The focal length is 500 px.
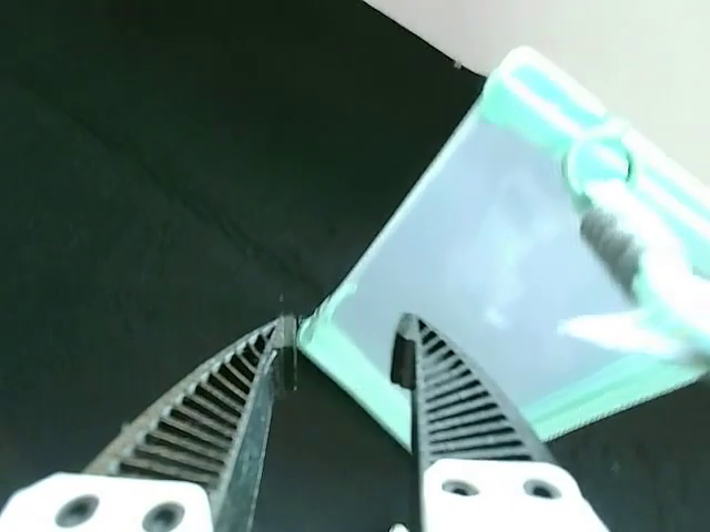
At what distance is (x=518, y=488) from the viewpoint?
0.08m

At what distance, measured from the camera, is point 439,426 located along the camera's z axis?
0.09m

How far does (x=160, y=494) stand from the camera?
0.07 meters

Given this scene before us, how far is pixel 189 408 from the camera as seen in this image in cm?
9.2

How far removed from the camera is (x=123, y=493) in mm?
69

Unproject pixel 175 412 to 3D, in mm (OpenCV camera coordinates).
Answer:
(-32, 27, 91)

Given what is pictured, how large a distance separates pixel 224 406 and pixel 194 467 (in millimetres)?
16

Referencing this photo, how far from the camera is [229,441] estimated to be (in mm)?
87

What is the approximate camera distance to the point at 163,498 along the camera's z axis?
0.07 m

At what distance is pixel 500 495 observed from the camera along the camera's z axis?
0.246 ft

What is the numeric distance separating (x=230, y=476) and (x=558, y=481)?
0.05 metres

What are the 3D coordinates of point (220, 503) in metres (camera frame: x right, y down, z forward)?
(-0.020, 0.035, 0.074)

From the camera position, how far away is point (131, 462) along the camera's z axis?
0.255 ft

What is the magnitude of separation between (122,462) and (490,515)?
56mm

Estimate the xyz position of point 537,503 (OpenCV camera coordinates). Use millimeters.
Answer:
(27, 35, 73)
